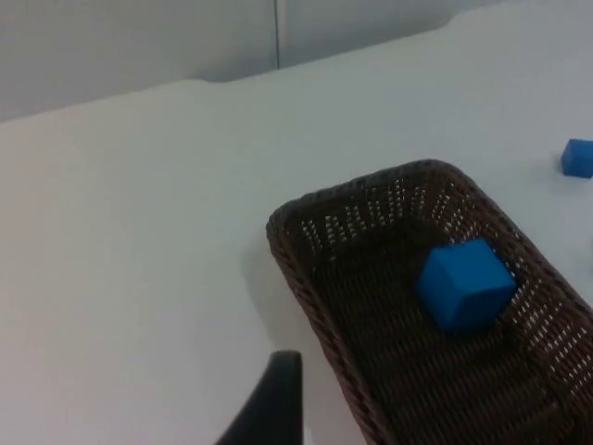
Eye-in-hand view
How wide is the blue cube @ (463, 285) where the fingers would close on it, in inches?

approx. 2.8 inches

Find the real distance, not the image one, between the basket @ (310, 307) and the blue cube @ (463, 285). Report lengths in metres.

approx. 0.121 metres

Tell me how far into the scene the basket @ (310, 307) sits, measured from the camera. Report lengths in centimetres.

approx. 42.8 centimetres

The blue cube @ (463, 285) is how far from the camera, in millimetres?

approx. 442 millimetres

